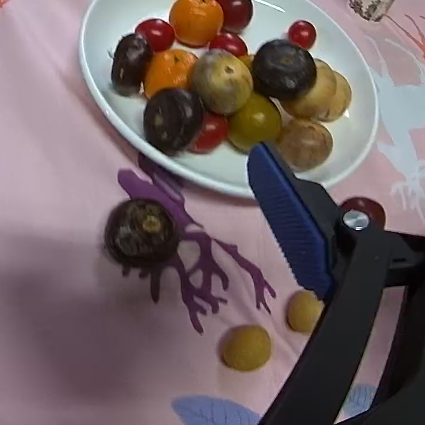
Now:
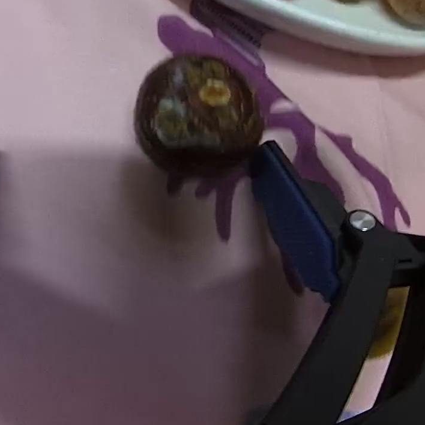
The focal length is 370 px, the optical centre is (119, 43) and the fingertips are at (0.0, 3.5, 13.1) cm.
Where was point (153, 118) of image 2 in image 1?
[116, 238]
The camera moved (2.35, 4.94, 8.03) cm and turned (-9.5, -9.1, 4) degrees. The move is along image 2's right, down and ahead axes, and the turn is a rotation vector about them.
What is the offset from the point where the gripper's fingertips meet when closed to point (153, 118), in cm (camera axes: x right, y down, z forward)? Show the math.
Match in image 1: (116, 238)
Lens distortion: too large to triangulate
Depth ≈ 10.6 cm
Right of the camera = (x - centre x) · depth / focal length = (153 - 119) · 10.6 / 370 = 1.0 cm
Down from the camera = (y - centre y) · depth / focal length = (118 - 43) · 10.6 / 370 = 2.1 cm
From the fingertips = (right, down, depth) - fingertips = (1.0, 2.1, 10.6) - (0.0, 3.5, 13.1) = (1.0, -1.4, -2.5) cm
Between the fingers? no
